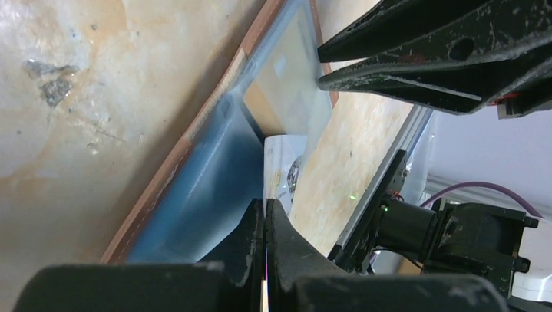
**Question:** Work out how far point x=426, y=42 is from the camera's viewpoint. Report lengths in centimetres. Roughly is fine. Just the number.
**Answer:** 13

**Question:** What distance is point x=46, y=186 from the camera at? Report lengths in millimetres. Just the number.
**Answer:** 90

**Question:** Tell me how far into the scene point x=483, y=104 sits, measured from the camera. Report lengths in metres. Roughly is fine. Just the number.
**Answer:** 0.16

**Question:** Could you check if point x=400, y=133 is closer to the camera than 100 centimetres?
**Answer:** Yes

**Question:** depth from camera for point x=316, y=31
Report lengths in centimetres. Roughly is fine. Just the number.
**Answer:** 17

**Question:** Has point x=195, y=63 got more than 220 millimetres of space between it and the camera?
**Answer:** No

